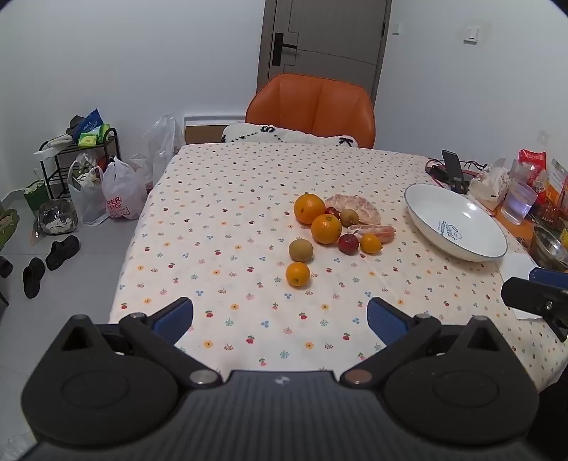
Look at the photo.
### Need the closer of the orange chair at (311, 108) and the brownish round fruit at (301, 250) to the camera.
brownish round fruit

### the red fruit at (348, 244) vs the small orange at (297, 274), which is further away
red fruit

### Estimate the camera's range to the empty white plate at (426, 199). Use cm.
43.4

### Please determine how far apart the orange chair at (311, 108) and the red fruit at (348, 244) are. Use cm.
77.8

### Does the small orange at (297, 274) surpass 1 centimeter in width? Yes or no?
Yes

